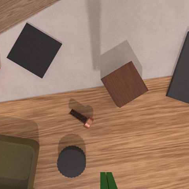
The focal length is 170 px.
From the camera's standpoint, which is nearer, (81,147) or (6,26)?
(81,147)

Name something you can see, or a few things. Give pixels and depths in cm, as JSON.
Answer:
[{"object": "cap", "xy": [72, 161], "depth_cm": 21.5}, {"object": "bolt", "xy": [82, 118], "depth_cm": 21.6}, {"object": "tile", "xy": [34, 50], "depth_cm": 21.8}, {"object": "block", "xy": [124, 84], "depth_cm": 20.3}]

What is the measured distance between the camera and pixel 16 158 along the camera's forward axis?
222mm

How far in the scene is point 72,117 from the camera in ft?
0.743

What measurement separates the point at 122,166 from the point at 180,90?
0.126 m

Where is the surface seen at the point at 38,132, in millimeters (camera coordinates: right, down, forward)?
(-73, 50, 225)

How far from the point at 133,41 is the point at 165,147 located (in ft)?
0.482

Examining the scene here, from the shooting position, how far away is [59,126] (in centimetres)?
22.6

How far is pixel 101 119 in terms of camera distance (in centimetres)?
22.9

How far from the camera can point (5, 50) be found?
0.218 m

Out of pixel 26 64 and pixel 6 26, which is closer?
pixel 26 64

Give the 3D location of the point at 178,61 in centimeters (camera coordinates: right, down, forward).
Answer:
(10.8, -4.2, 22.8)

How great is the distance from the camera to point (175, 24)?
22.9 centimetres

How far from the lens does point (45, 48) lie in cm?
21.9

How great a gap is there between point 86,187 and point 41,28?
0.217m

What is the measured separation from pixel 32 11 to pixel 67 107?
3.031ft

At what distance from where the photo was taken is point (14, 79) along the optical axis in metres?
0.221
